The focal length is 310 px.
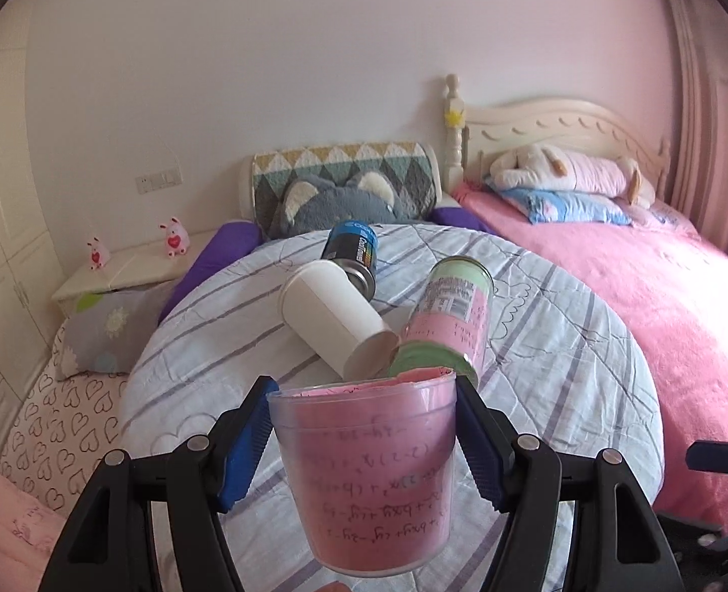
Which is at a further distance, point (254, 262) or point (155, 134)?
point (155, 134)

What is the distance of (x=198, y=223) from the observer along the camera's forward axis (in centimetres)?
126.9

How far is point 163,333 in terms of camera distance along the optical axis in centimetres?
30.3

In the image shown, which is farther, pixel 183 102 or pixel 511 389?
pixel 183 102

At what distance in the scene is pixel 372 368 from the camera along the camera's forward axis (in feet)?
0.755

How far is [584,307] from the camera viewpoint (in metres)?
0.304

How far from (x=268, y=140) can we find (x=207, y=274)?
0.711 meters

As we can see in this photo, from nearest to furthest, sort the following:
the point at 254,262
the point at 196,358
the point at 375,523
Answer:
1. the point at 375,523
2. the point at 196,358
3. the point at 254,262

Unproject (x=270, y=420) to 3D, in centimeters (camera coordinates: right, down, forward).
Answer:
(-3.3, 4.3, 9.9)

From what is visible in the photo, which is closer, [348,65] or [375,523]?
[375,523]

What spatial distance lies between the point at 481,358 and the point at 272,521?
0.174 m

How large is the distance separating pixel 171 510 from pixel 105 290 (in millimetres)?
1370

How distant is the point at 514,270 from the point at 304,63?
1152 millimetres

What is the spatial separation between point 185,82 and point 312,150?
68.1 centimetres

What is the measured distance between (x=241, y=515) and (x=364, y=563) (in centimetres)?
11.5

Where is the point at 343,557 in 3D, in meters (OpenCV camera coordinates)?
(-0.006, 0.085, 0.075)

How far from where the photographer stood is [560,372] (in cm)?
22.7

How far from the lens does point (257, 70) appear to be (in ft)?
3.134

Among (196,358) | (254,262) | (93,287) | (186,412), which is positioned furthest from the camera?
(93,287)

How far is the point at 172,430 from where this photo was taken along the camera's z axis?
0.194m

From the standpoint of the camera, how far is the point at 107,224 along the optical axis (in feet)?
3.851

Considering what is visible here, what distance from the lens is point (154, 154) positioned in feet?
3.485

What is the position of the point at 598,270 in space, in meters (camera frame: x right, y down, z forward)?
(0.647, -0.073, 0.676)
